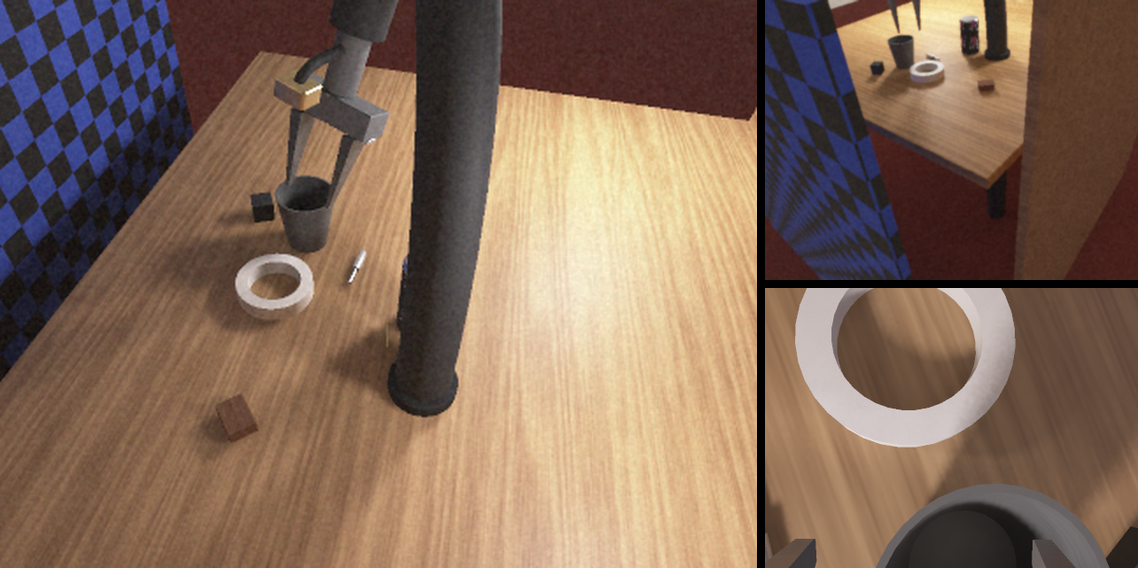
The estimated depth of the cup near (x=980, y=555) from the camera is 272 millimeters.
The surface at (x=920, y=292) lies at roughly 284 millimeters from the camera.
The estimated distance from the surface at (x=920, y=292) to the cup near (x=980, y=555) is 147 millimeters.
